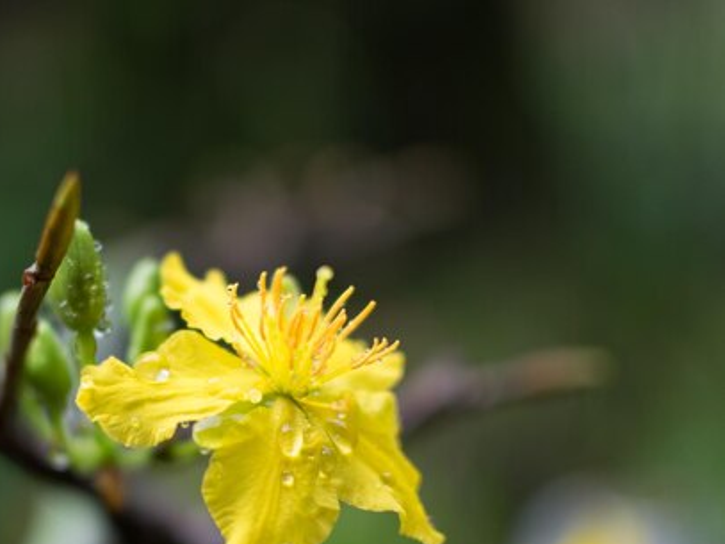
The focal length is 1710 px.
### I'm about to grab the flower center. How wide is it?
0.7 inches or so.

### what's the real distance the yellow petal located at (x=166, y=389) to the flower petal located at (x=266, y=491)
approx 0.6 inches

